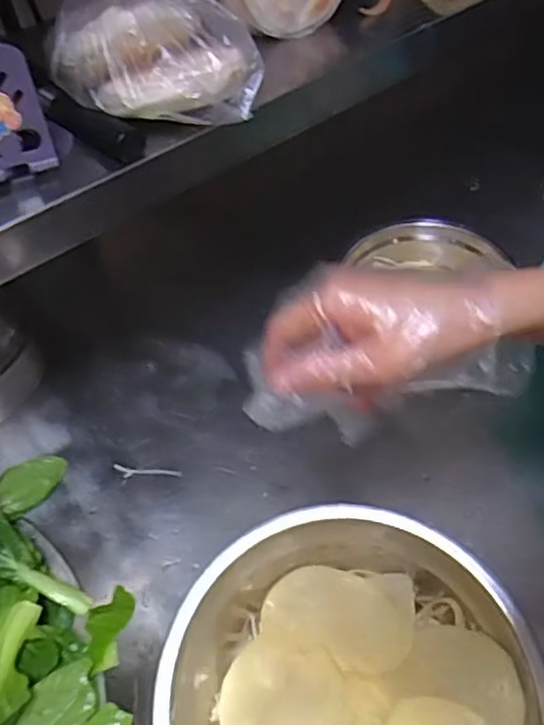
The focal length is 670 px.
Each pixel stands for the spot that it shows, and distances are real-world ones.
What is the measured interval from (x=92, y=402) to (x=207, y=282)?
0.804 ft

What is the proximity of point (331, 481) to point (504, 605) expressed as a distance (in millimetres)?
281

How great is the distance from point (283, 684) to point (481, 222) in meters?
0.633

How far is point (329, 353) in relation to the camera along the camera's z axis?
0.352m

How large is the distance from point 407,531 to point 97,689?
18.3 centimetres

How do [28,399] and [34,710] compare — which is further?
[28,399]

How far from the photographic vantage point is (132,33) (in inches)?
18.12

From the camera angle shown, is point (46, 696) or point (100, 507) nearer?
point (46, 696)

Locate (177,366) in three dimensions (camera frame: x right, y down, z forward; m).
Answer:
(-0.104, 0.003, 0.729)

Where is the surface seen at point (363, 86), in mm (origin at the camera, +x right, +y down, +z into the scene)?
(78, -236, 563)

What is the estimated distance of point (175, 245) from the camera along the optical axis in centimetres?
87.5

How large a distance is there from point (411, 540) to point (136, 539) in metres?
0.309

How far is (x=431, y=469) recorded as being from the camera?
633 mm

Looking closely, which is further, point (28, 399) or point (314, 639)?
point (28, 399)

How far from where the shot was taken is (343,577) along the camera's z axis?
16.12 inches

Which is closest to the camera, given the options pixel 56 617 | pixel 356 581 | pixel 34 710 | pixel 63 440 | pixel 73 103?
pixel 34 710

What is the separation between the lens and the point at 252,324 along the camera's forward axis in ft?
2.981

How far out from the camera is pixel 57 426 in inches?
27.40

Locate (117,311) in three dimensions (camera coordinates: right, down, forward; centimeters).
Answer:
(-20.1, -6.7, 86.2)

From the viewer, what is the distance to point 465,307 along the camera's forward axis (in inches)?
13.65

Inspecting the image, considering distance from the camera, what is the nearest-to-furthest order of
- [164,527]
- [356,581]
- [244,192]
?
[356,581] < [164,527] < [244,192]

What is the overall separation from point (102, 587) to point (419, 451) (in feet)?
1.030

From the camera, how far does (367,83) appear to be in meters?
0.565
